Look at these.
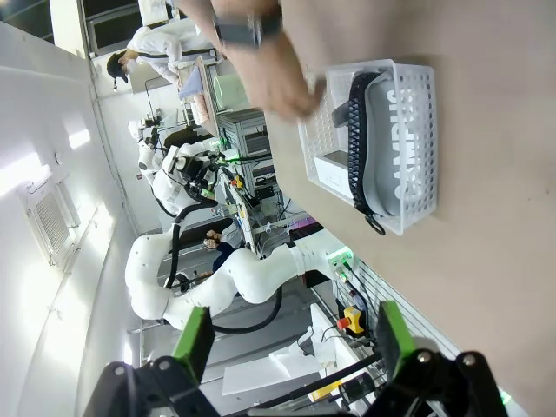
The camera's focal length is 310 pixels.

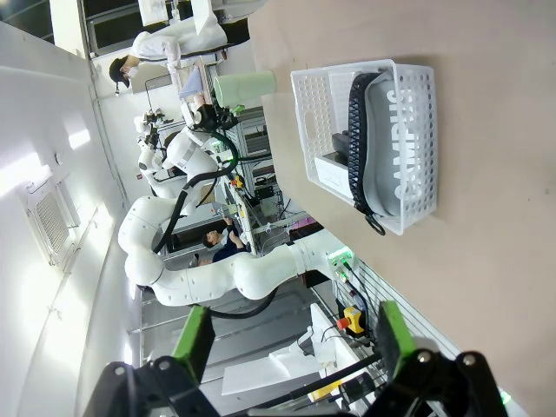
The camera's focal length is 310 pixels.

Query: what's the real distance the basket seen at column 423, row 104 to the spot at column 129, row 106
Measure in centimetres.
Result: approximately 576.0 centimetres
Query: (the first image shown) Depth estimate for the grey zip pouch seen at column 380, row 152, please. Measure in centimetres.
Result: approximately 38.6 centimetres
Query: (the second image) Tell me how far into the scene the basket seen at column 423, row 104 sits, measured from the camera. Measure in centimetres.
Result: approximately 33.6 centimetres
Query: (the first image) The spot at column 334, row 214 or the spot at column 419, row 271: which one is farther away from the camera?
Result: the spot at column 334, row 214
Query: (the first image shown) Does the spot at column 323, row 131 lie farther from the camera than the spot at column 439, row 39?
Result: yes
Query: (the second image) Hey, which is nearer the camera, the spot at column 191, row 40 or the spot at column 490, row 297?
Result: the spot at column 490, row 297
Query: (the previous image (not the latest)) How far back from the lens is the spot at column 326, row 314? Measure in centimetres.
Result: approximately 134.1 centimetres
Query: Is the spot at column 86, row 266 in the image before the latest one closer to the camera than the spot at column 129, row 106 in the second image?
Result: yes
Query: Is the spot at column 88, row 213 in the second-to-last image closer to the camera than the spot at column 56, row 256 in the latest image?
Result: no
